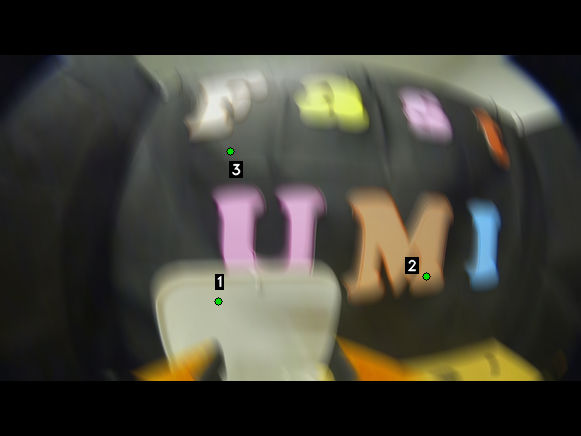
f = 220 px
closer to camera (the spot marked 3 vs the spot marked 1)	the spot marked 1
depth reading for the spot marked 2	528 mm
